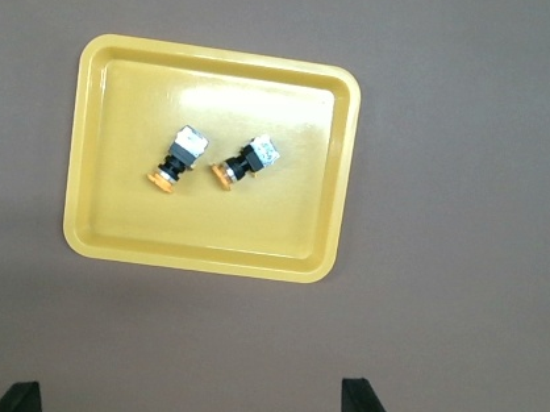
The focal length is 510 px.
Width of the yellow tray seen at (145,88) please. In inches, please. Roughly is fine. 13 inches.
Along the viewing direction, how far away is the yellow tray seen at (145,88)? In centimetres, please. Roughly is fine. 62 centimetres.
